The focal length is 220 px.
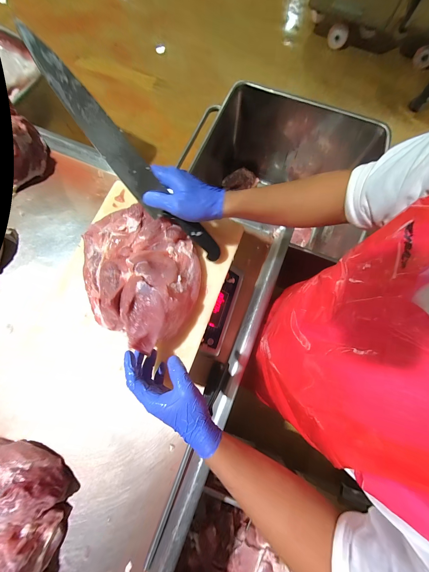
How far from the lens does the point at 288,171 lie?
4.197 ft

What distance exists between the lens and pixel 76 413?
0.497m

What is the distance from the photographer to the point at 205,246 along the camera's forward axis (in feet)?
1.337

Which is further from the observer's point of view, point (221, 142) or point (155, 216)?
point (221, 142)

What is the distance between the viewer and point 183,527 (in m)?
0.427

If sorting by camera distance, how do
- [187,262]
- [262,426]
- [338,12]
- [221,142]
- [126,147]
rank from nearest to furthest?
[126,147] < [187,262] < [262,426] < [221,142] < [338,12]

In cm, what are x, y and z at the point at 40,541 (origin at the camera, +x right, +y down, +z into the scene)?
(-32.4, 47.8, 40.8)

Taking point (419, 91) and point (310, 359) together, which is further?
point (419, 91)

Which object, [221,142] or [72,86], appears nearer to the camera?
[72,86]

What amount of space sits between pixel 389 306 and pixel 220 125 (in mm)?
1276

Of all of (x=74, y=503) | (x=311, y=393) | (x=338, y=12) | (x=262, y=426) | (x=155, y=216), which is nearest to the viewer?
(x=311, y=393)

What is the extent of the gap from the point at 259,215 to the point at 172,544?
25.53 inches

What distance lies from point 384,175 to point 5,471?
0.808 metres

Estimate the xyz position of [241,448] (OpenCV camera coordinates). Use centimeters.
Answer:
(3.8, 22.9, 30.8)

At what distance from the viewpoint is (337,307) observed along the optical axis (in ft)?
0.827

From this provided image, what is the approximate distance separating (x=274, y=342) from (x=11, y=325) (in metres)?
0.622

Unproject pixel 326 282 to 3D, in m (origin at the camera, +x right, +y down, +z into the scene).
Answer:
(0.157, -0.005, 0.307)

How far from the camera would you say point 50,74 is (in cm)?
26.3

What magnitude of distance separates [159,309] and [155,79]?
2.291 meters

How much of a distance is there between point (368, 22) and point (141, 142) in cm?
199.3

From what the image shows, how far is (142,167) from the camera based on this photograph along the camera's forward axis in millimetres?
328

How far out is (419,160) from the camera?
9.17 inches

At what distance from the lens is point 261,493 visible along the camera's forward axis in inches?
10.89
